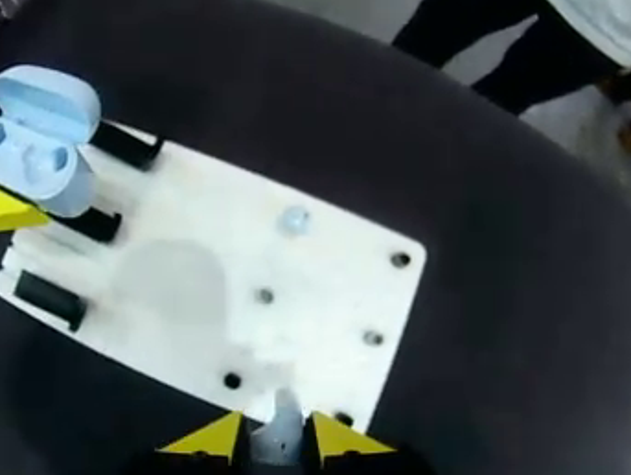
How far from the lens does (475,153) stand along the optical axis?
320 mm

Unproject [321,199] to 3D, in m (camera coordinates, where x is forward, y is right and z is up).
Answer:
(0.284, 0.004, 0.028)

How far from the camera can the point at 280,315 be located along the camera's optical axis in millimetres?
254

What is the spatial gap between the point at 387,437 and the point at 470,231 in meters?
0.173

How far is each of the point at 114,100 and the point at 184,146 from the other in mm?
79

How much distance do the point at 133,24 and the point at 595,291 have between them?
0.507 m

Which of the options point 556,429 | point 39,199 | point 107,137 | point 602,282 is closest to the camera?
point 39,199

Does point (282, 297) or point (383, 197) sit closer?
point (282, 297)

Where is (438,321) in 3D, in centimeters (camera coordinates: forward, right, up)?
(27.8, 9.3, -6.1)

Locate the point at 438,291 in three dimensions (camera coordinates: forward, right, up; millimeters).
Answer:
(284, 94, -40)

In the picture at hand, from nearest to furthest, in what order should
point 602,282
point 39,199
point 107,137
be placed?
1. point 39,199
2. point 107,137
3. point 602,282

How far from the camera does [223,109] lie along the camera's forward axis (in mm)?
289

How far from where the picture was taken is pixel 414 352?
26.9 centimetres

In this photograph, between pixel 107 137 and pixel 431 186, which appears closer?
pixel 107 137

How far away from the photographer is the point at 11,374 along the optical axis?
213 mm

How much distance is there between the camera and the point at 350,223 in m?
0.277

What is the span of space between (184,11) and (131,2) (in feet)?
0.200

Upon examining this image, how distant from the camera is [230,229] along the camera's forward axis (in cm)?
26.2

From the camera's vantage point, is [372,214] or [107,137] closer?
[107,137]

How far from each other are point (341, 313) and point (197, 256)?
0.105m

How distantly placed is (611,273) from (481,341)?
189mm

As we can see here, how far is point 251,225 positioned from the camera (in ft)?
0.871

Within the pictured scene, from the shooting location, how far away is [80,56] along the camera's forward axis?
0.280m
